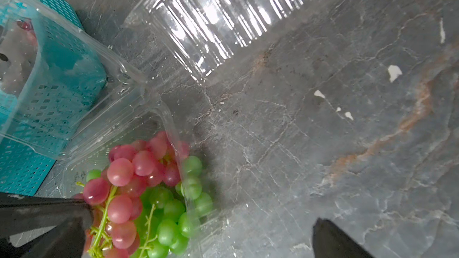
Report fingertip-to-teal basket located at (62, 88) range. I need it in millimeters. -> 272 millimeters
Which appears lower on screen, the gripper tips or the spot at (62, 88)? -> the gripper tips
